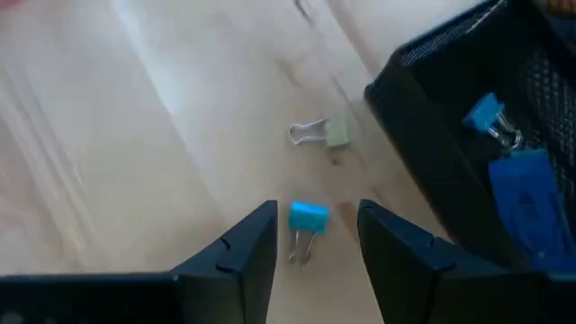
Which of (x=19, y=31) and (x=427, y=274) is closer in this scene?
(x=427, y=274)

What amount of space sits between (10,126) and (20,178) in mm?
23

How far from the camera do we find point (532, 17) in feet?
0.345

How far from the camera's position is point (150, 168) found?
123 millimetres

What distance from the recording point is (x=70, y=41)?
13.0cm

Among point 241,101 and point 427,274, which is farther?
point 241,101

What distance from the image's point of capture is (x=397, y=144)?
0.409ft

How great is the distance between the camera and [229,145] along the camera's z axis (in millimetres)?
124

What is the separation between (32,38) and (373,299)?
18.5 cm

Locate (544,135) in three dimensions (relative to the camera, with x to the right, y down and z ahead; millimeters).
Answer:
(106, -12, 123)

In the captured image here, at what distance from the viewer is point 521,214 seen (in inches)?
4.38

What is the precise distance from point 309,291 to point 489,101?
0.362 feet

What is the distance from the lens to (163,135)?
12.5 centimetres

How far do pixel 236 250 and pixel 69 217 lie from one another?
9.5 centimetres

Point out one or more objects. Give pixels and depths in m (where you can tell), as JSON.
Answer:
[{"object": "small blue binder clip", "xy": [307, 217], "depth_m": 0.119}, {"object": "black mesh organizer", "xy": [450, 154]}]

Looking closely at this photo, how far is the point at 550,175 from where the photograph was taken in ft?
0.360

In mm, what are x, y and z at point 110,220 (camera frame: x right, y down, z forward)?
(-75, 24, 120)
